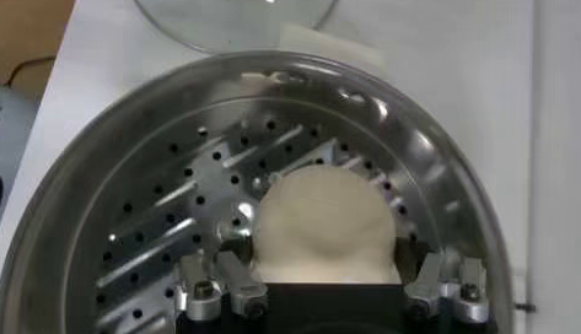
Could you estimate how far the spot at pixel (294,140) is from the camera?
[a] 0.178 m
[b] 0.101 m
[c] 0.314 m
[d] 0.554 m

[c]

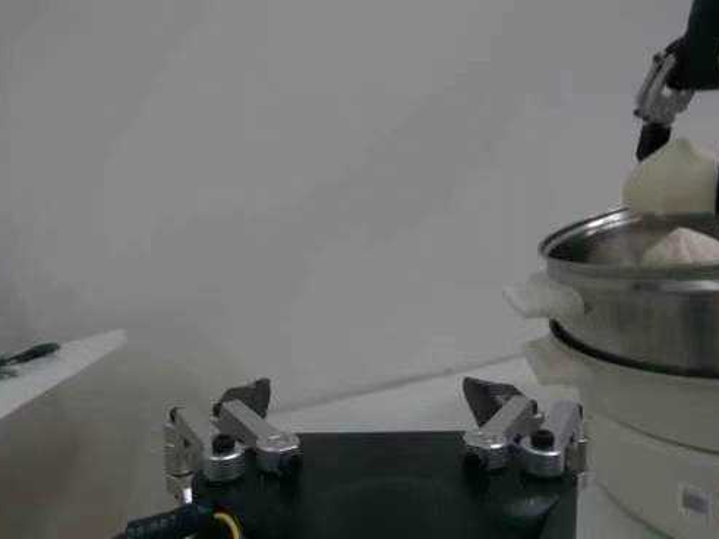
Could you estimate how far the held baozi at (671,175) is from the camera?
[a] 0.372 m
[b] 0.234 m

[a]

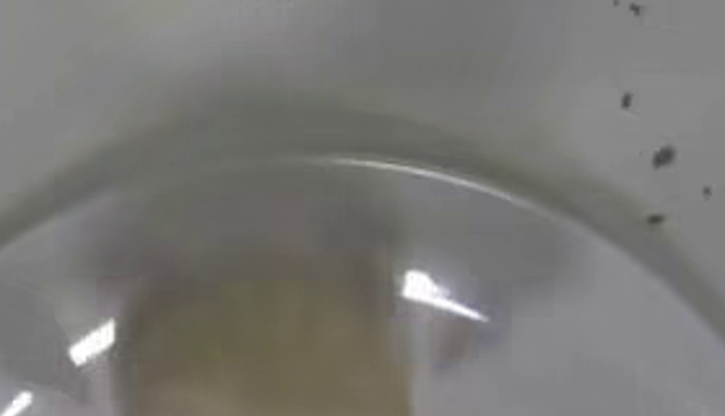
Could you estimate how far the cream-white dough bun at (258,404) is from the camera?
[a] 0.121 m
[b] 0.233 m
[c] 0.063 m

[b]

